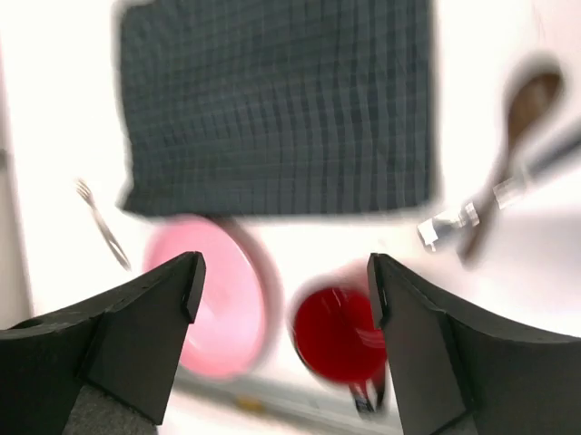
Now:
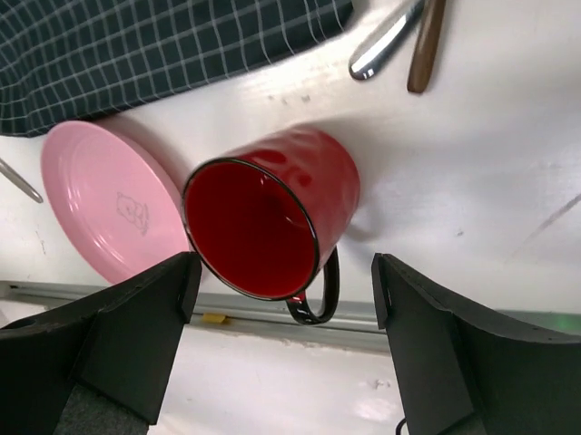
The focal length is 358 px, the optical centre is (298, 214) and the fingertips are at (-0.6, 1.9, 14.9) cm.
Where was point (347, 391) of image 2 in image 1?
out of view
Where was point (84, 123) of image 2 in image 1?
[202, 218]
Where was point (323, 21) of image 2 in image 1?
[406, 197]
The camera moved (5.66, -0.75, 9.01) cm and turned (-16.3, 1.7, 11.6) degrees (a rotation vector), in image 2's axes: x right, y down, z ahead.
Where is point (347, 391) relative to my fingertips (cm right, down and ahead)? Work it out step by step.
Match in image 1: out of view, so can't triangulate
Estimated depth ~ 34.1 cm
Right of the camera ~ 4.7 cm
Down from the camera ~ 17.1 cm
Offset = (right, down, depth) - fingertips = (4.7, 17.1, 34.1) - (-0.6, 1.9, 14.9) = (5.3, 15.2, 19.2) cm
Would closing now pinch that exact spot? no
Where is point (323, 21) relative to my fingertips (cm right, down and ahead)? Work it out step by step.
Match in image 1: (406, 197)
Lens distortion: small
Without the rotation = (406, 197) rotated by (16.3, -1.7, -11.6) degrees = (384, 70)
Disparity in x = 384 - 323 = 61 px
Pixels from centre = 384 - 298 = 86 px
Depth = (focal length * move right - pixels from centre * move ahead) / disparity = (358 * 5.66 - 86 * 9.01) / 61 = (2026.28 - 774.86) / 61 = 1251.42 / 61 = 20.5 cm
Right of the camera = (x - centre x) * depth / focal length = (323 - 298) * 20.5 / 358 = 1.4 cm
Down from the camera = (y - centre y) * depth / focal length = (21 - 214) * 20.5 / 358 = -11.1 cm
Offset = (right, down, depth) - fingertips = (1.4, -11.1, 20.5) - (-0.6, 1.9, 14.9) = (2.0, -13.0, 5.6) cm
Would closing now pinch that exact spot? no
